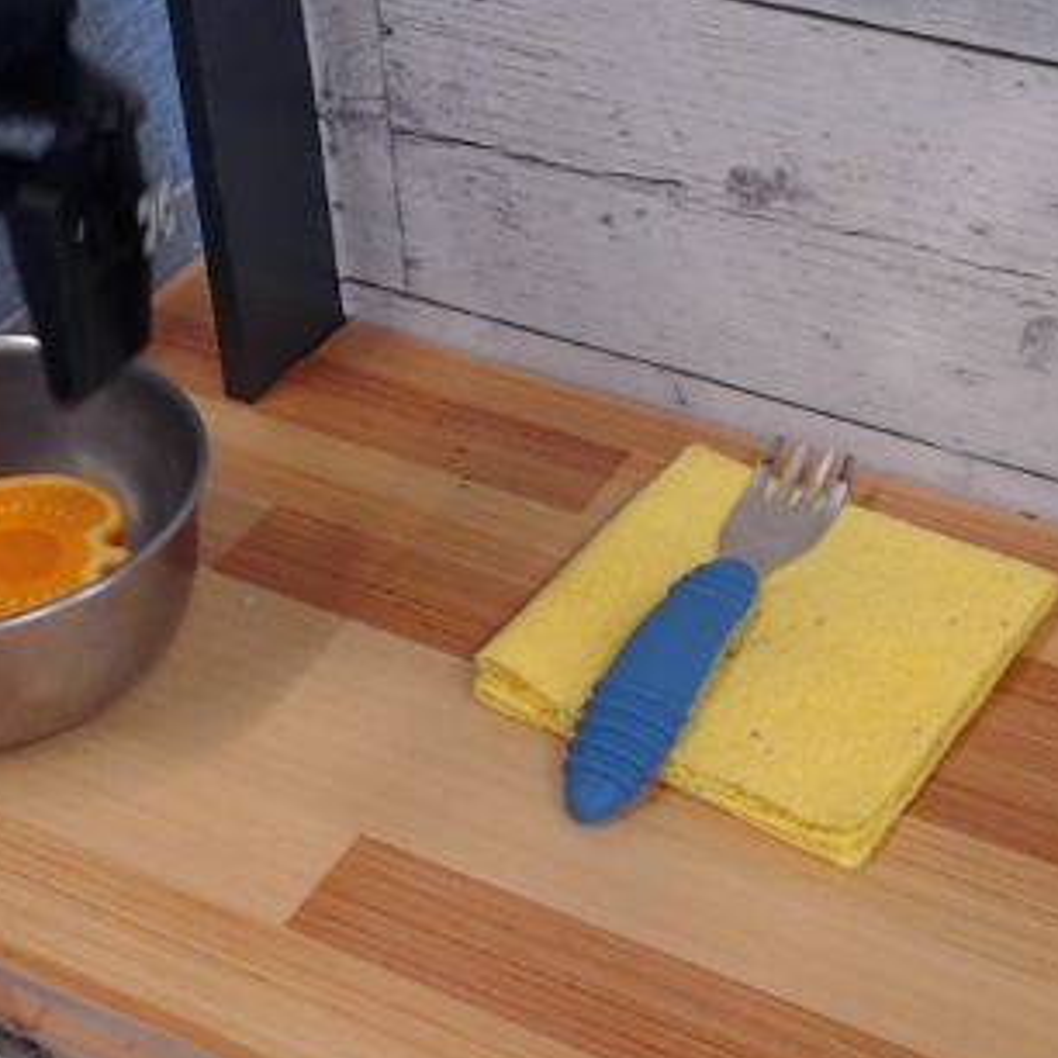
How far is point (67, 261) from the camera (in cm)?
40.8
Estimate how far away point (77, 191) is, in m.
0.40
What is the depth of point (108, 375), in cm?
44.3
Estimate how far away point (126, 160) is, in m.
0.40
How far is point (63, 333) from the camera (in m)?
0.42
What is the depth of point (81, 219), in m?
0.41
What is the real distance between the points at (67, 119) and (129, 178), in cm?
1.6
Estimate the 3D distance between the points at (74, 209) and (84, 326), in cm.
2.5
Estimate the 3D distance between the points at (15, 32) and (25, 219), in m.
0.04
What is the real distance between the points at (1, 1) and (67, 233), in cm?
4.7
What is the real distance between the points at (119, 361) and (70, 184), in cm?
4.9
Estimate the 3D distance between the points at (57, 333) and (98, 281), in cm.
1.6
